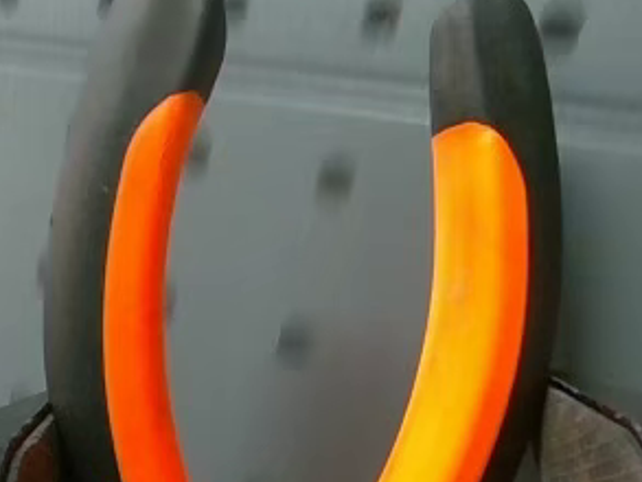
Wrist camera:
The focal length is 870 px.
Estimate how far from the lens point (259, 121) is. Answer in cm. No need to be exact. 13
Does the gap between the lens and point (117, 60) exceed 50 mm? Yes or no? yes
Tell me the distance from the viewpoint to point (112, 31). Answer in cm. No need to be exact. 9
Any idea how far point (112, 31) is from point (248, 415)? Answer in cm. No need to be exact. 6
